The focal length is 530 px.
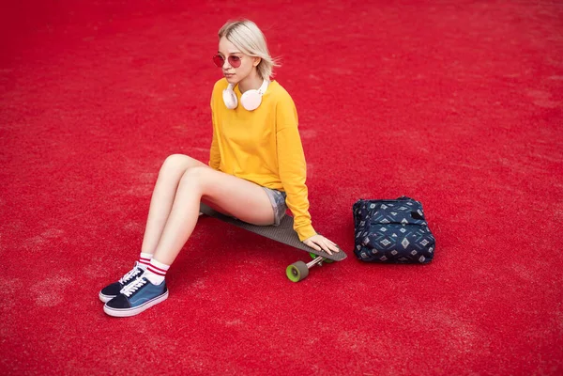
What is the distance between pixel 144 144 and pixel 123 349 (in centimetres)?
179

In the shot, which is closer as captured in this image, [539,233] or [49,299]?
[49,299]

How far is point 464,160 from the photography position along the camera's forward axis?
127 inches

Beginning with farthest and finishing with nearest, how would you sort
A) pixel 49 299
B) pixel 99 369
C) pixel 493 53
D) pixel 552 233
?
pixel 493 53
pixel 552 233
pixel 49 299
pixel 99 369

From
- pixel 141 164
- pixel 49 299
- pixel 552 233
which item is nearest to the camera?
pixel 49 299

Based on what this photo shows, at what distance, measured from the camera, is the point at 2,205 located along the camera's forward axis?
2.74m

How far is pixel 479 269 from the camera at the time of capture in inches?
91.5

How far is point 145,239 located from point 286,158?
654 mm

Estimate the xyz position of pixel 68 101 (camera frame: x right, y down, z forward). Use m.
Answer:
(-1.59, -0.64, 3.97)

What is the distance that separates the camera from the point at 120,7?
20.9 ft

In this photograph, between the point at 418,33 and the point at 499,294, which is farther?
the point at 418,33

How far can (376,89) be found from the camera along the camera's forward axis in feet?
14.0

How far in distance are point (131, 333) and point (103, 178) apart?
131 cm

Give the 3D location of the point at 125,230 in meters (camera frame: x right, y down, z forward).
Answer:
(-0.76, 0.21, 2.60)

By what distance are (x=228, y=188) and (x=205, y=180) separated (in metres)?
0.11

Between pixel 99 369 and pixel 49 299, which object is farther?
pixel 49 299

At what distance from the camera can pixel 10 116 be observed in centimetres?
372

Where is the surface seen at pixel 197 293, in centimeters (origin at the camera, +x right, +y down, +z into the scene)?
(-34, 43, 217)

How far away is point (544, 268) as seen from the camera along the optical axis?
91.4 inches

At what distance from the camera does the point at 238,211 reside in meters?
2.24

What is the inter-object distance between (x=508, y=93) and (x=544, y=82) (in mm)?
463

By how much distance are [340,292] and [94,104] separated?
2608 mm

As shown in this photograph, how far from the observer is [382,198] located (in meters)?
2.87
